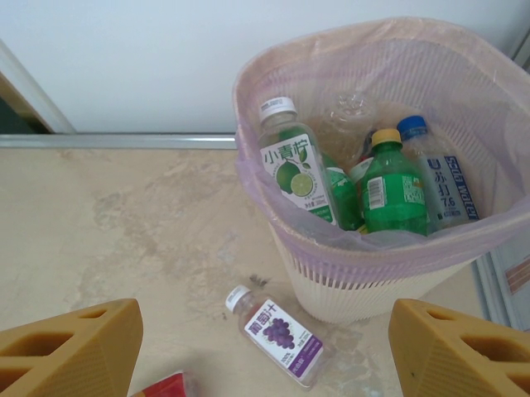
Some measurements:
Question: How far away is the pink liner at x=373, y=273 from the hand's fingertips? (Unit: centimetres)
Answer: 16.7 cm

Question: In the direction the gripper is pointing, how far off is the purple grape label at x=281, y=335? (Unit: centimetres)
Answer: 23.0 cm

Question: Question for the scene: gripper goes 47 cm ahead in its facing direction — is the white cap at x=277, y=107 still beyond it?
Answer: nope

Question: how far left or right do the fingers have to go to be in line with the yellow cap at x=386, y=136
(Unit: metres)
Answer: right 0.132 m

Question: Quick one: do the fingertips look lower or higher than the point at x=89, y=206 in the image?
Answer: lower

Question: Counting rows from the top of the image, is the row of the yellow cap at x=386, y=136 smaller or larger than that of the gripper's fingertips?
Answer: smaller

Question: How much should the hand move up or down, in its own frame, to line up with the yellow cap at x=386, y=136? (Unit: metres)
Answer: down 0.031 m

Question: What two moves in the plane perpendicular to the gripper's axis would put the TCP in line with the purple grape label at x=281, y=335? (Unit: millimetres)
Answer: right 21 mm, down 281 mm

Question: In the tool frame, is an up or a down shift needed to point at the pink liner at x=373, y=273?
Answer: down

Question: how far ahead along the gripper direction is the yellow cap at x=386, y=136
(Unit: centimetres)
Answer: 28.4 cm

